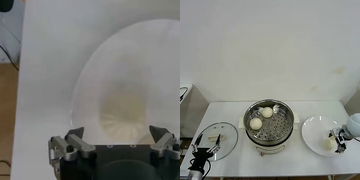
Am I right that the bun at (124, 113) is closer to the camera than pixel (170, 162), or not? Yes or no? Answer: No
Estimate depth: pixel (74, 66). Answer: About 10.7in
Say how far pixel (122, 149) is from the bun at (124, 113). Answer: About 4.8in
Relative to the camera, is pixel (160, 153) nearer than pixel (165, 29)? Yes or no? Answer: Yes
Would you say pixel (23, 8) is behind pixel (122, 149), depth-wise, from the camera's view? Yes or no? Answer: Yes
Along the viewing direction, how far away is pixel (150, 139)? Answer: About 10.8in
